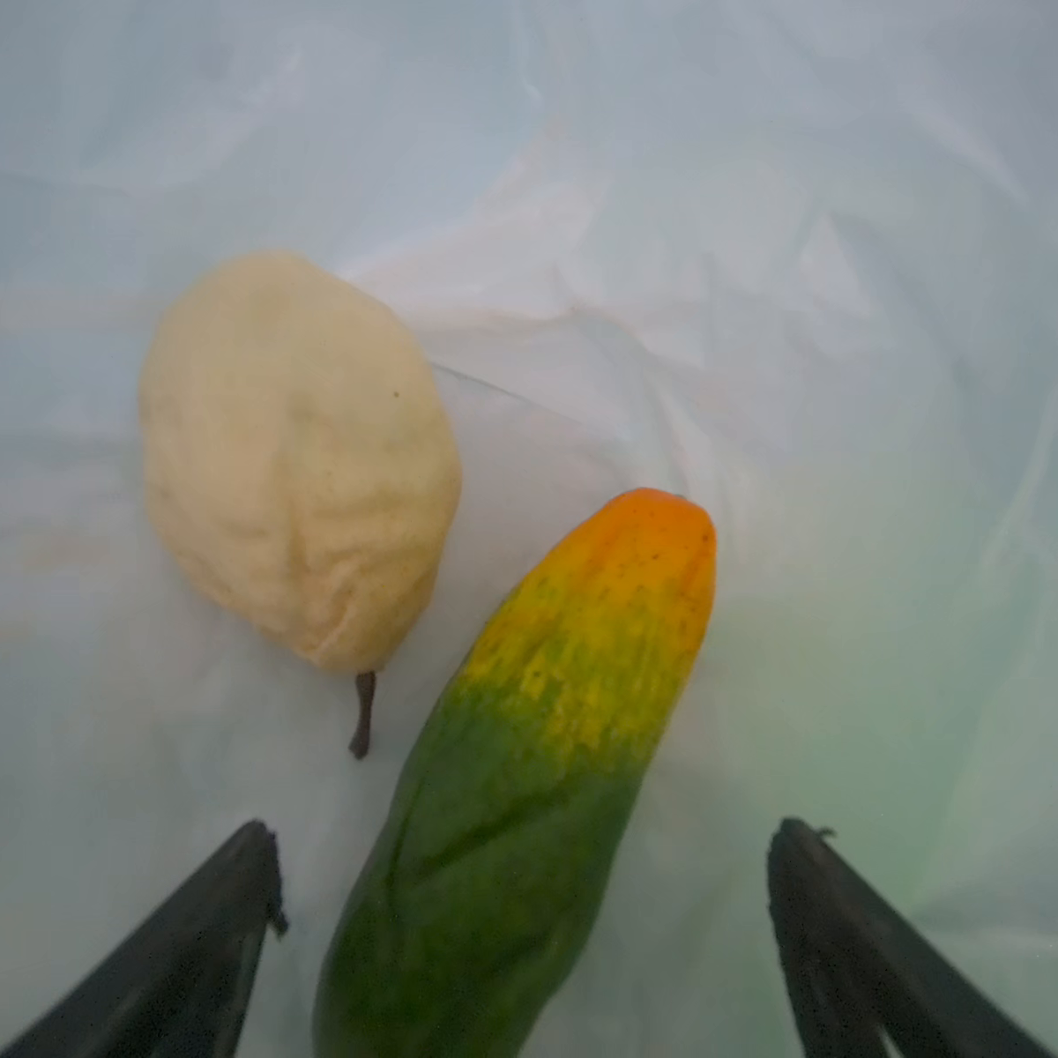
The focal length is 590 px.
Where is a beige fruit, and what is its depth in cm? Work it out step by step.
Pixel: (296, 459)
Opposite edges: (201, 592), (431, 372)
Size in pixels = √((431 − 201)² + (592 − 372)²) = 318 px
True size ≈ 6.6 cm
Distance = focal length × true size ÷ size in pixels = 590 × 6.6 ÷ 318 = 12.2 cm
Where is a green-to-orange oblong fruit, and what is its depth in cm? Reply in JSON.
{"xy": [543, 778], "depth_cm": 10.0}
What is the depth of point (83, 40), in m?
0.247
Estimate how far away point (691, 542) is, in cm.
12.9
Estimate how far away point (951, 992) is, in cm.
6.2
